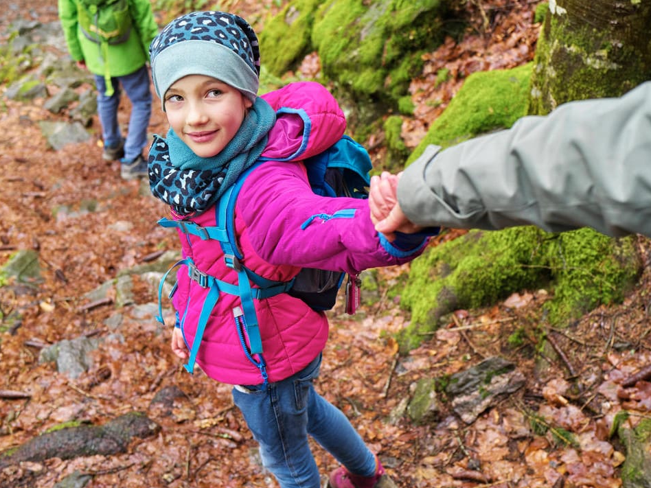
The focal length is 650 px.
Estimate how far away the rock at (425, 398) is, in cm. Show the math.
Edges: (423, 378), (423, 424)
True size ≈ 27.4 cm
Apparent size = 424 − 378 = 46 px
Distance = focal length × true size ÷ apparent size = 650 × 27.4 ÷ 46 = 387.2 cm
